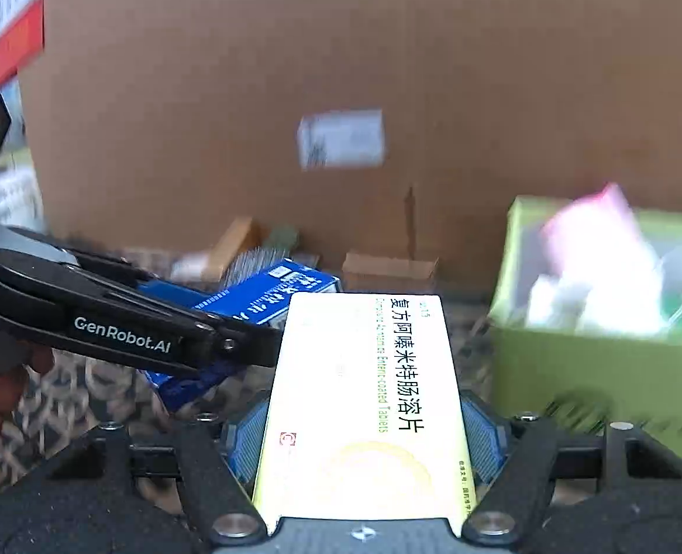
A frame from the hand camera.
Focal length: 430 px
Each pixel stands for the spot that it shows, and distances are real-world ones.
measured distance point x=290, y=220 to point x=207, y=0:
25.0 centimeters
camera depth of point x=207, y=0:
35.7 centimeters
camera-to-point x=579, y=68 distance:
26.5 centimeters
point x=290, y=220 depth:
43.8 centimeters
